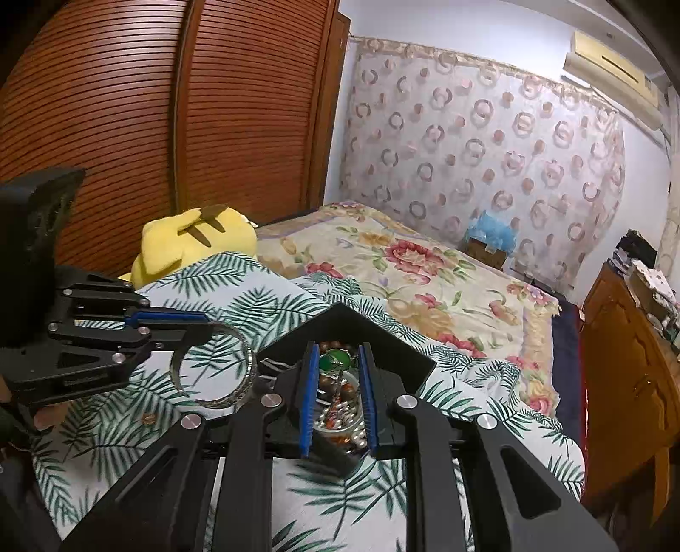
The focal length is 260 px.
the depth at pixel (221, 144)? (Unit: inches) Leave out the unit. -> 31.6
Of pixel (199, 392) and pixel (358, 127), which has the smaller depth? -> pixel (199, 392)
Please tell me the depth of pixel (152, 438) as seen from the camera. (Unit: inches) Leave out the unit. -> 6.9
Distance between pixel (221, 144) and pixel (358, 127) please
(Unit: inches) Leave out the unit. -> 60.0
